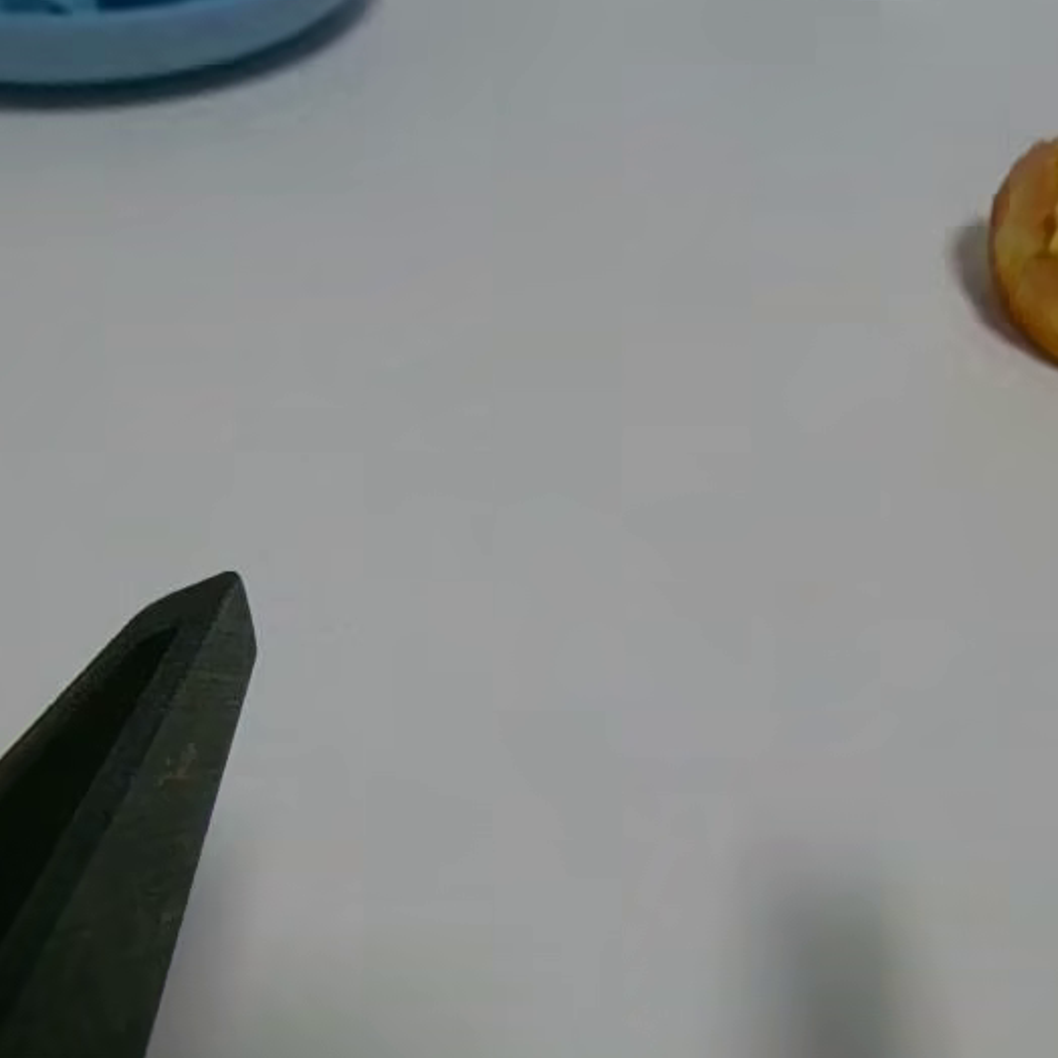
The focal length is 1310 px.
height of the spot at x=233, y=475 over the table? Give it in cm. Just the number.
0.0
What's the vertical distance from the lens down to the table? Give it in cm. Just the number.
18.0
